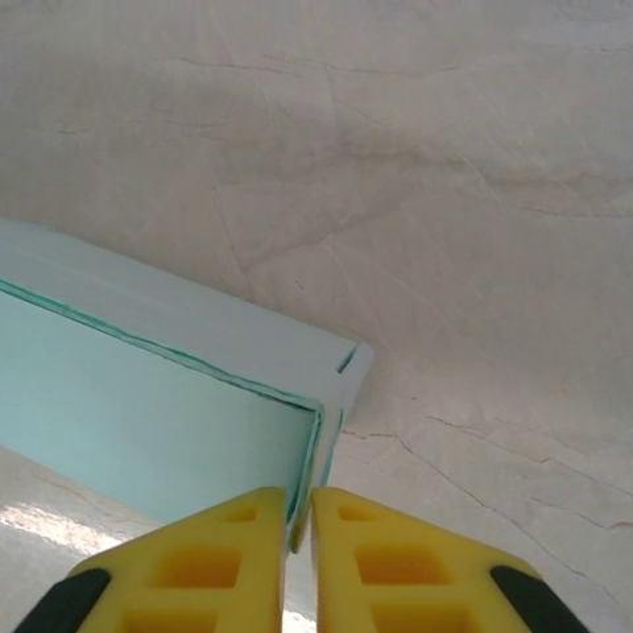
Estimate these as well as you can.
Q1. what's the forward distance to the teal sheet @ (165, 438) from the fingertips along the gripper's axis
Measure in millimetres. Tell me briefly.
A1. Close to 19 millimetres.

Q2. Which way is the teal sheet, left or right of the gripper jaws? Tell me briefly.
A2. From what I can see, left.

